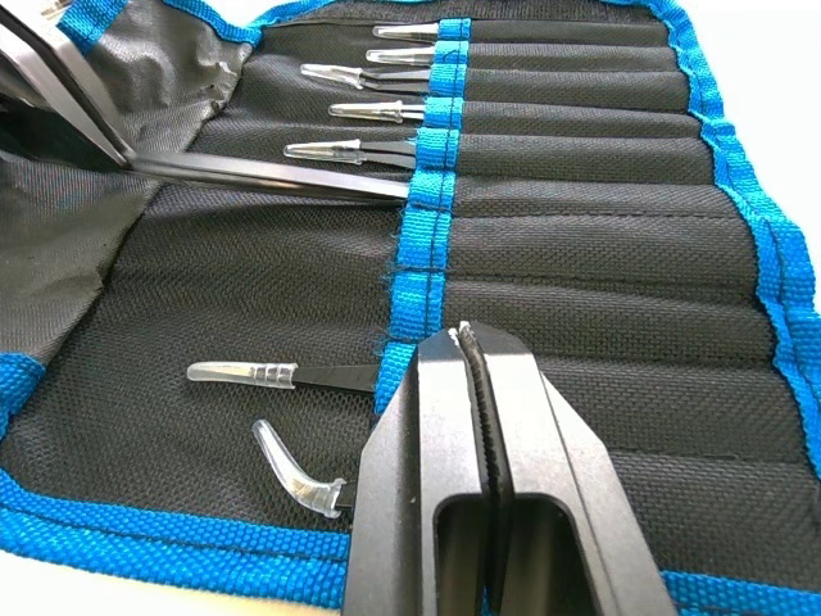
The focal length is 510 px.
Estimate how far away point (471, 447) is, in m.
0.063
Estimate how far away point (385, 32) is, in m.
0.215
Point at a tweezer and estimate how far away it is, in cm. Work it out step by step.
Location: (354, 153)
Endpoints: (284, 152), (414, 155)
Size in the image = √((414 − 284)² + (155 − 152)²) = 130 px
True size ≈ 4.6 cm
Depth = focal length × true size / size in the image = 510 × 4.6 / 130 = 18.0 cm
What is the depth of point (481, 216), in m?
0.147
